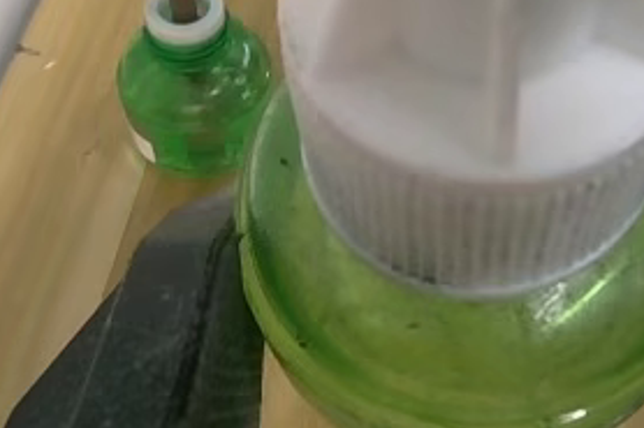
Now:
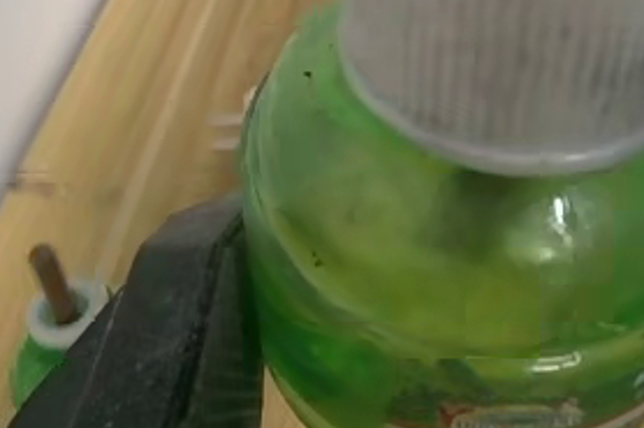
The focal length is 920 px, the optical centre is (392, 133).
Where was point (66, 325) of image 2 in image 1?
[184, 24]
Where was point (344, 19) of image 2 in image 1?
moved
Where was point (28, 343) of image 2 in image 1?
[144, 37]
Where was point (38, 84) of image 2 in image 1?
out of view
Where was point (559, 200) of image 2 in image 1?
moved
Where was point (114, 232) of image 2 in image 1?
out of view
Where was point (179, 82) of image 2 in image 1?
out of view
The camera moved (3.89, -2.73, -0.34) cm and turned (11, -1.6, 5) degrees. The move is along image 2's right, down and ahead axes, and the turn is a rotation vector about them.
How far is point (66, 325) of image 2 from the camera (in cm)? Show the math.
In image 1: (184, 24)
Lens distortion: small
Without the rotation = (184, 24) rotated by (-11, 1.6, -5) degrees = (210, 218)
Disparity in x = 210 - 66 = 144 px
Pixels from centre = 210 - 392 = -182 px
Depth = (focal length * move right - pixels from centre * move ahead) / disparity = (920 * 3.89 - (-182) * (-0.34)) / 144 = (3578.8 - 61.88) / 144 = 3516.92 / 144 = 24.4 cm
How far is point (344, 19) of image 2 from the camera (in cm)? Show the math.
In image 1: it moved, so can't triangulate
Depth by eye ≈ 6.1 cm
